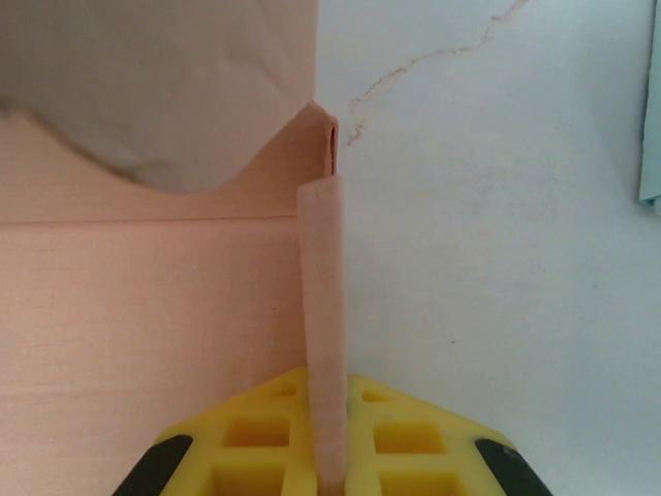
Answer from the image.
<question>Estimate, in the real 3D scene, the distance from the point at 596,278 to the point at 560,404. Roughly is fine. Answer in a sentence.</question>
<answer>It's about 3 centimetres.</answer>
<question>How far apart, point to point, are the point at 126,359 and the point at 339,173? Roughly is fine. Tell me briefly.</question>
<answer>approx 7 centimetres</answer>
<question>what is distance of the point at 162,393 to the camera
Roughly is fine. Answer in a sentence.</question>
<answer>I'd say 9 centimetres.</answer>
